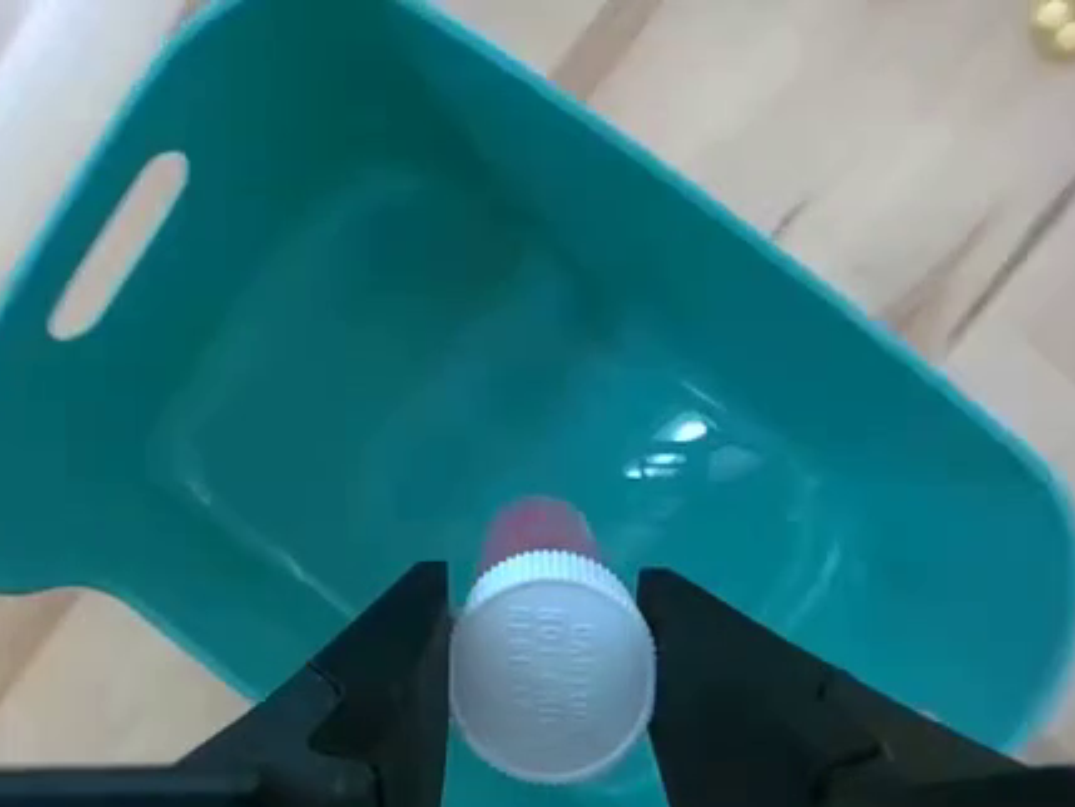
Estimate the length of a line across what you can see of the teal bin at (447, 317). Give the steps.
Actual span ≈ 21.1 cm
Edge pixels: (47, 231), (1071, 648)
Apparent span = √((1071 − 47)² + (648 − 231)²) = 1106 px
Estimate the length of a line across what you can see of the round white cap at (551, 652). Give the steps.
Actual span ≈ 2.9 cm
Edge pixels: (551, 552), (551, 783)
Apparent span = 783 − 552 = 231 px
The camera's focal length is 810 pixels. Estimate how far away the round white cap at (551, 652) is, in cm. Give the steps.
Distance from the camera = focal length × actual span / apparent span = 810 × 2.9 / 231 = 10.2 cm
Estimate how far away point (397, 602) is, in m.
0.092
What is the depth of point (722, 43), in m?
0.216
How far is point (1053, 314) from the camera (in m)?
0.215
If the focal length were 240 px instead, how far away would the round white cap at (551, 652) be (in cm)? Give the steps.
Distance from the camera = focal length × actual span / apparent span = 240 × 2.9 / 231 = 3.0 cm
